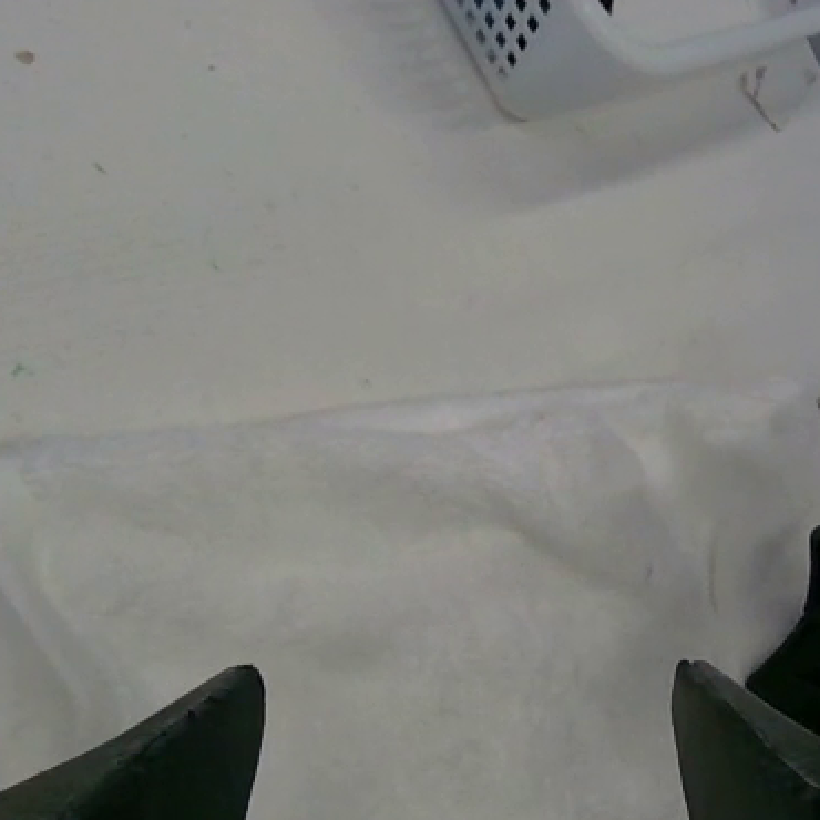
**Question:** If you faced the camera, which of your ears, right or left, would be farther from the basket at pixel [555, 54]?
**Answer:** right

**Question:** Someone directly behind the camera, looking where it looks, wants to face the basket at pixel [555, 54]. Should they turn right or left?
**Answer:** right

